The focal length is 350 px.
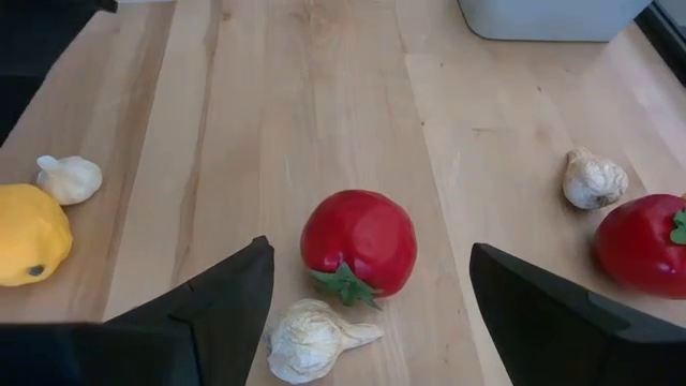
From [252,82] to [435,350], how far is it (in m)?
0.268

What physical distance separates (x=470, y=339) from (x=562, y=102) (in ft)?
0.844

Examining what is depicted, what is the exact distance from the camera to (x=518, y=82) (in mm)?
352

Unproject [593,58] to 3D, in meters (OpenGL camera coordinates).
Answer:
(0.276, 0.152, -0.382)

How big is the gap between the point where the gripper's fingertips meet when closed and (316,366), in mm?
102

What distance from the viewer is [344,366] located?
213 millimetres

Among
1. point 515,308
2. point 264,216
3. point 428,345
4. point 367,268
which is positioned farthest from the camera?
point 264,216

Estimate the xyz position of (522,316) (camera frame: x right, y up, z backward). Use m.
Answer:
(0.042, -0.029, -0.082)

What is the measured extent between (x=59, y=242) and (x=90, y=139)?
10.3 cm

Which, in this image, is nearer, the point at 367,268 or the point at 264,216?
the point at 367,268

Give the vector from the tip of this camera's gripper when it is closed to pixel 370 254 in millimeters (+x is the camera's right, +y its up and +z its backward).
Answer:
(3, -13, -77)

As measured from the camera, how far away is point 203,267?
0.235 metres

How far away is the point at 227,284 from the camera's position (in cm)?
7.3

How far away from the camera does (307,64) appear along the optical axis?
338 mm

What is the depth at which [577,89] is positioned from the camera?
13.95 inches

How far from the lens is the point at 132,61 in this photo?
0.321 m

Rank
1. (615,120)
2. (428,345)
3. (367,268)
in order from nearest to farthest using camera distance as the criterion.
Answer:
(367,268) < (428,345) < (615,120)

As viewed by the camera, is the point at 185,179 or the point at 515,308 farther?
the point at 185,179

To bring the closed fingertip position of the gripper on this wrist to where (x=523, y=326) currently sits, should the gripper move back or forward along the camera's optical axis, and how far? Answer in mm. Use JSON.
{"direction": "back", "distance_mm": 28}

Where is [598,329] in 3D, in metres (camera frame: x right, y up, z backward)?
(0.045, -0.024, -0.061)

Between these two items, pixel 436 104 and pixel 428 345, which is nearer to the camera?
pixel 428 345

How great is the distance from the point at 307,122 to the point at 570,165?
0.222 meters

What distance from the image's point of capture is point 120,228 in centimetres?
24.3

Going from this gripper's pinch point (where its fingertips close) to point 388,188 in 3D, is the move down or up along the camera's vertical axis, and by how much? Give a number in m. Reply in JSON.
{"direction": "up", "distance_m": 0.024}

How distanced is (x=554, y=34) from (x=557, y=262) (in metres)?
0.262

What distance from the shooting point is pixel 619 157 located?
0.314m

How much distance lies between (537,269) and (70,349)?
92 millimetres
